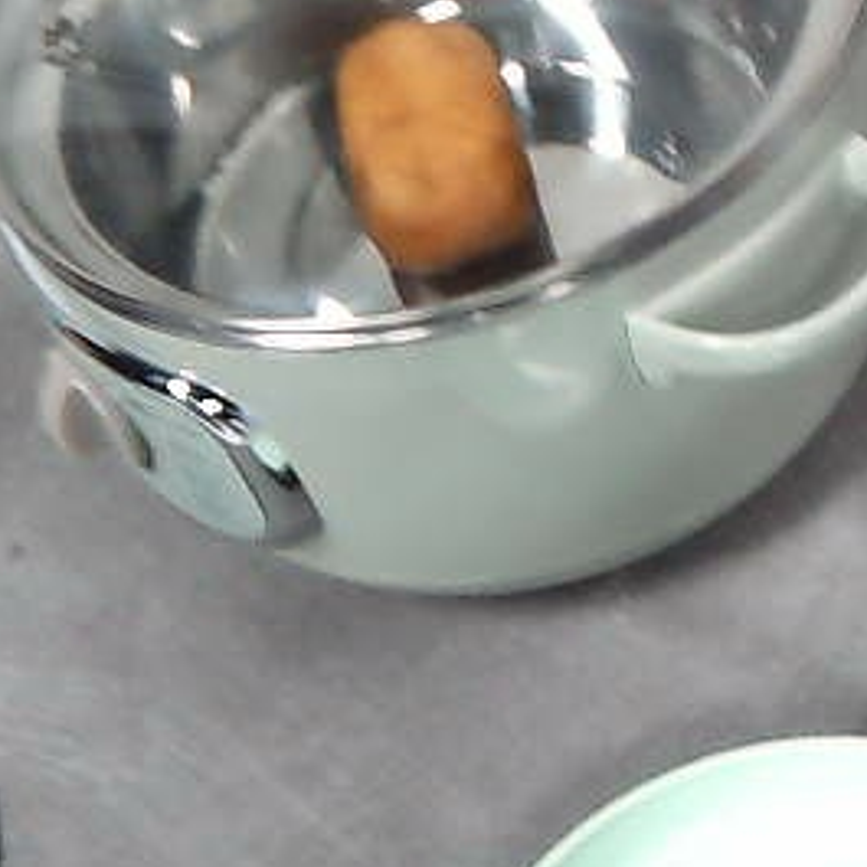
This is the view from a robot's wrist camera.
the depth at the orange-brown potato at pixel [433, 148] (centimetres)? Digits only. 40.5
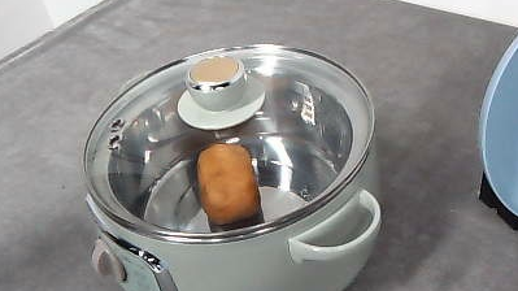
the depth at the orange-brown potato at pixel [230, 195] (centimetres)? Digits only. 49.0
